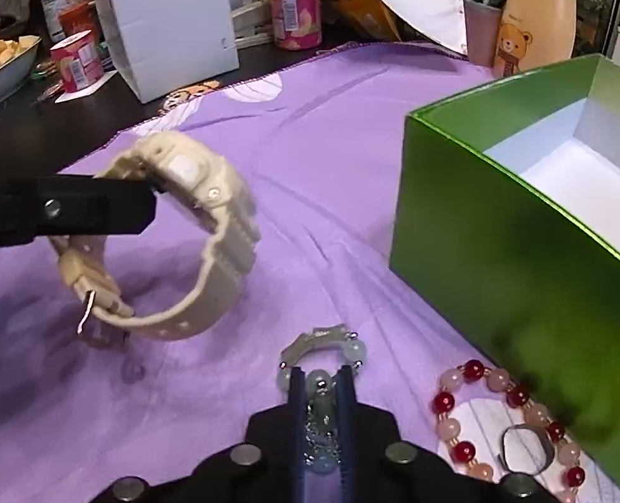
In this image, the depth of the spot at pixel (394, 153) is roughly 0.219 m.
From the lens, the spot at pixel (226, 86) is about 0.305 m away.
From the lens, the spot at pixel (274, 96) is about 0.275 m away.
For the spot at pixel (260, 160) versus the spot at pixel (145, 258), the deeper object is the spot at pixel (260, 160).
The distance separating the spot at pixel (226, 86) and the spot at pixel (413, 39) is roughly 0.197 m.
